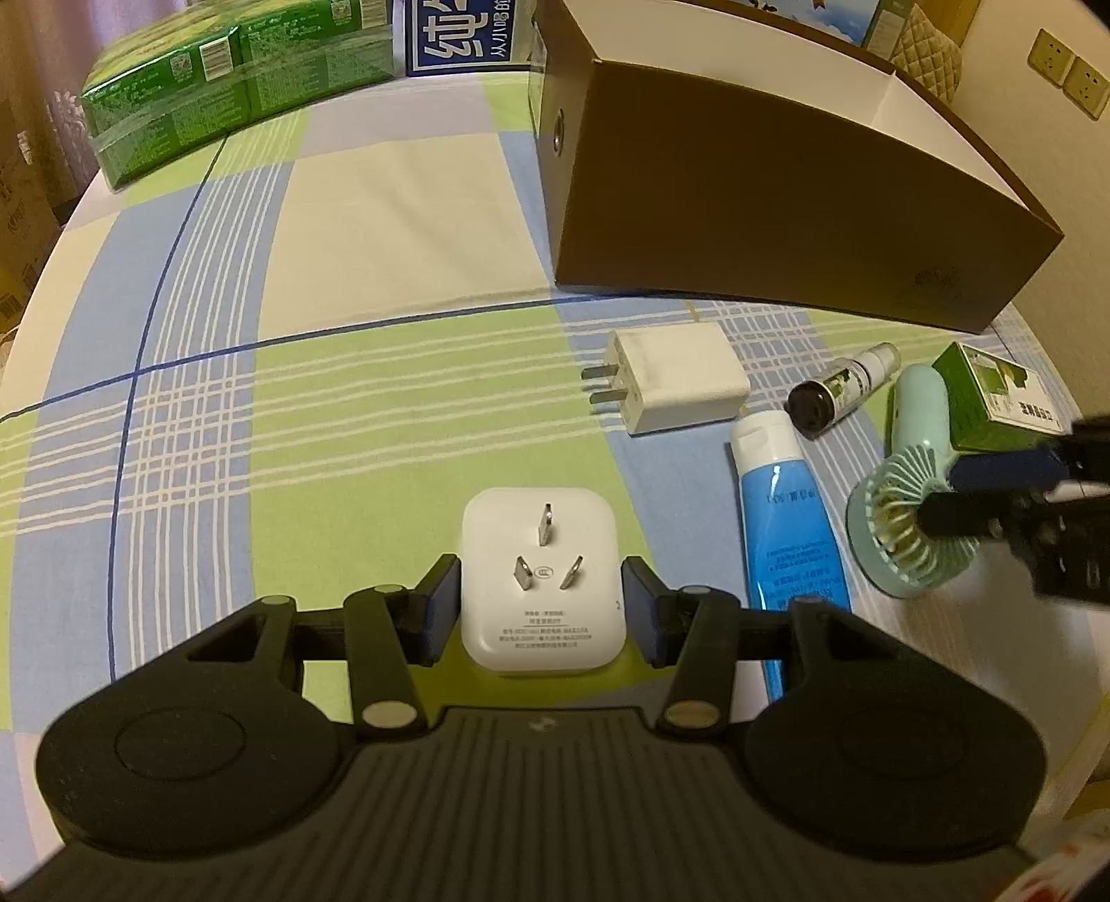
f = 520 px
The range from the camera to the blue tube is 17.5 centimeters.
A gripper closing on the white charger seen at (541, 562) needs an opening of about 4.4 centimeters.
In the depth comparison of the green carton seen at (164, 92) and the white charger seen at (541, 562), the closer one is the white charger.
